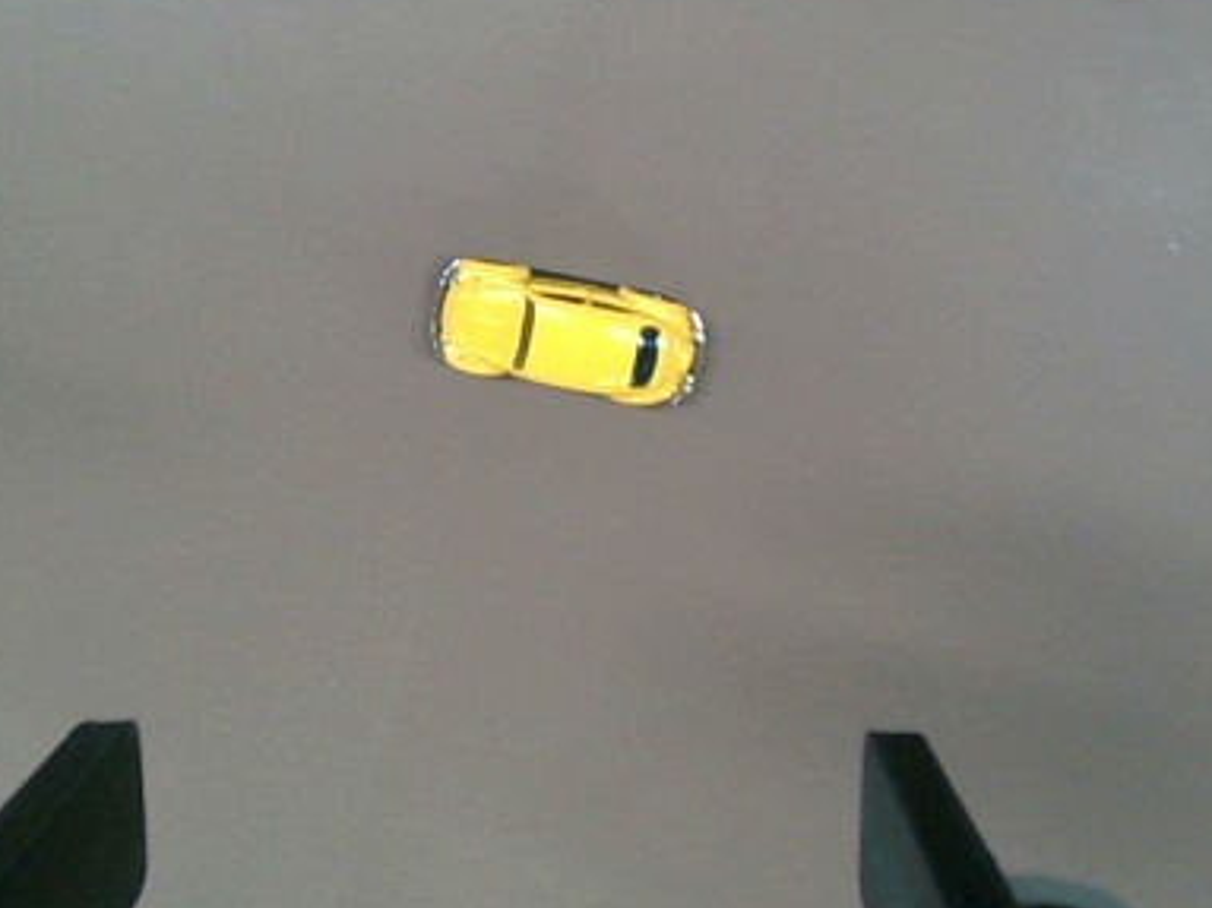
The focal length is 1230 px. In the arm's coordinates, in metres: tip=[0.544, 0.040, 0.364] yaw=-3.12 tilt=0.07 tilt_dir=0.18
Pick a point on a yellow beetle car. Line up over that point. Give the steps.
Yellow beetle car: pixel (624, 346)
Spot straight below the gripper: (613, 356)
Gap right in the picture: about 0.005 m
Gap up in the picture: about 0.004 m
Picture right, in the arm's axes = (cos(yaw), sin(yaw)) = (cos(-3.12), sin(-3.12)) = (-1.000, -0.022)
Picture up, in the arm's axes = (-sin(yaw), cos(yaw)) = (0.022, -1.000)
Move = gap right * picture right + gap up * picture up = 0.005 * (-1.000, -0.022) + 0.004 * (0.022, -1.000) = (-0.005, -0.004) m
New position = tip + move = (0.544, 0.040) + (-0.005, -0.004) = (0.539, 0.036) m
Length of the move = sqrt((-0.005)^2 + (-0.004)^2) = 0.006 m
Already lined up (within 0.02 m)? 0.006 < 0.02, so yes
